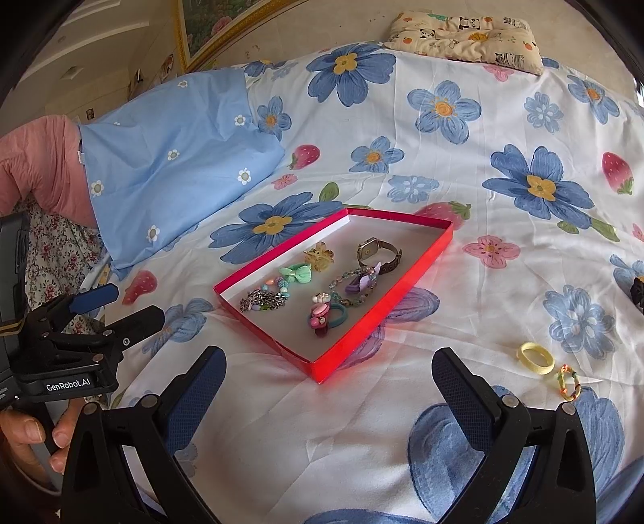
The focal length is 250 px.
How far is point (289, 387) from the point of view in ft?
0.596

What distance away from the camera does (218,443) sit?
0.466ft

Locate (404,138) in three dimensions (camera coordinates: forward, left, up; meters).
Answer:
(0.539, -0.197, 0.349)

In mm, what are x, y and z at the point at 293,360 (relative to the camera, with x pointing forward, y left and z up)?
(195, 27, -69)

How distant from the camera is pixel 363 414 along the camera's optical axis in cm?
15.2

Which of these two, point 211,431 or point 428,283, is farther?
point 428,283

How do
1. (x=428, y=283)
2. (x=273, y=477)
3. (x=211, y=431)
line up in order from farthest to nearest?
(x=428, y=283)
(x=211, y=431)
(x=273, y=477)

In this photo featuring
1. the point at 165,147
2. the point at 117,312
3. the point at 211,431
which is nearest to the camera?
the point at 211,431

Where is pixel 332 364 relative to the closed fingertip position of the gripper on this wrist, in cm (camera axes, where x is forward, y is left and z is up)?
(6.1, -0.4, -3.4)

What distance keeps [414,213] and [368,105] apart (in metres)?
0.350

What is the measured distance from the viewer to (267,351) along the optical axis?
0.217 meters

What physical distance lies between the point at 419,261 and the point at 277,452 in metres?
0.228

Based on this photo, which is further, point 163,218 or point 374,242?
point 163,218

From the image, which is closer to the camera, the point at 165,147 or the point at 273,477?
the point at 273,477

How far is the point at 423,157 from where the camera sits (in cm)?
52.6

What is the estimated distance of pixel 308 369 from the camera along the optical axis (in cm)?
18.2

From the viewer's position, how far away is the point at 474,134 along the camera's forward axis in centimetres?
43.7

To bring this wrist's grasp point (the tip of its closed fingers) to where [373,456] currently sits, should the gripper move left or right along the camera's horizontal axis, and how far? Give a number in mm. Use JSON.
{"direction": "right", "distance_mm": 28}

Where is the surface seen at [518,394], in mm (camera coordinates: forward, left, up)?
(127, -142, -87)

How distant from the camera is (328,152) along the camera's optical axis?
26.35 inches

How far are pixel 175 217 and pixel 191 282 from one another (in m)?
0.315

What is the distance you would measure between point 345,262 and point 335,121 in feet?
1.635

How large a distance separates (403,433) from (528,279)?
0.236 m

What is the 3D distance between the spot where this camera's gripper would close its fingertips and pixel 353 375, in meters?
0.073

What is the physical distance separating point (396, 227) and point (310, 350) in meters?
0.259

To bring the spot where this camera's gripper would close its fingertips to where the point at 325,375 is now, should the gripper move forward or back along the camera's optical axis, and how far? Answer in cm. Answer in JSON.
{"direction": "forward", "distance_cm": 5.8}

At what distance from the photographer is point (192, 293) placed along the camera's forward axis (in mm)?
335
